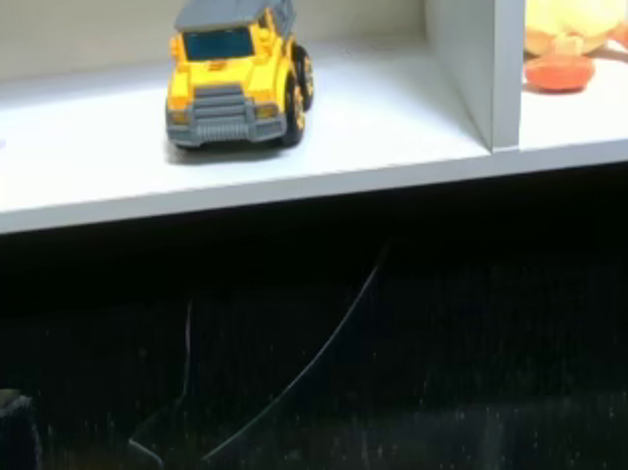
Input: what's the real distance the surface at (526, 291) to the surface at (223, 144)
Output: 0.180 metres
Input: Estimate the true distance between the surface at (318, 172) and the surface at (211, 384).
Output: 0.118 metres
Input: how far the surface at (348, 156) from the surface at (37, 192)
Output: 0.150 metres
